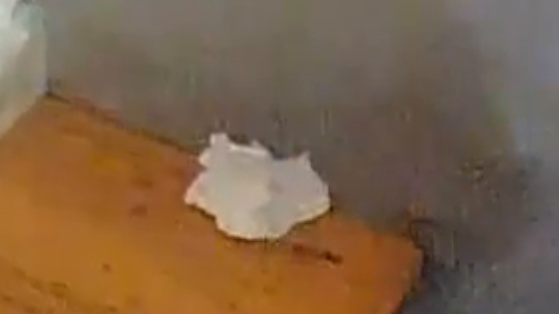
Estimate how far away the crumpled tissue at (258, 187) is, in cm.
71.4
